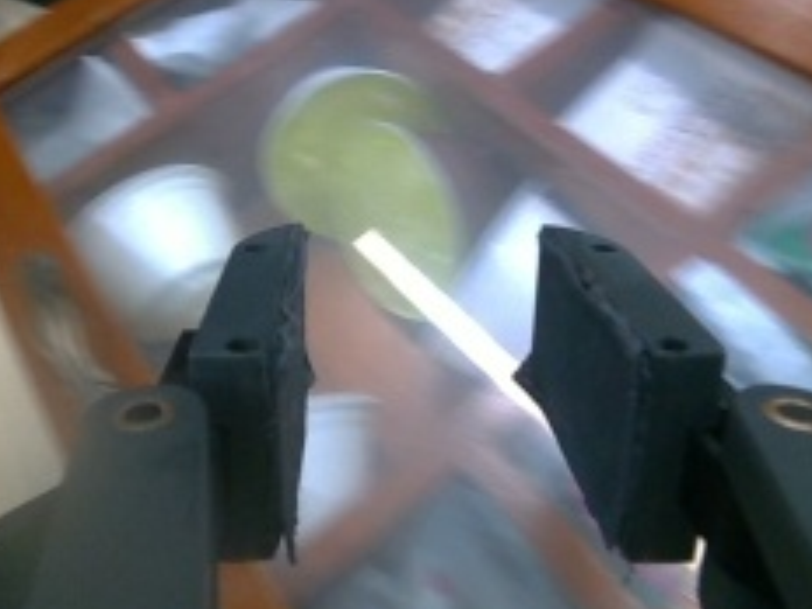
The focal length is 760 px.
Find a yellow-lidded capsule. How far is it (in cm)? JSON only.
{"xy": [369, 166], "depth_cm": 20.1}
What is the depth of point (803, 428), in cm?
6.7
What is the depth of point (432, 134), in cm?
20.0
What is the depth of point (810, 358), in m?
0.137
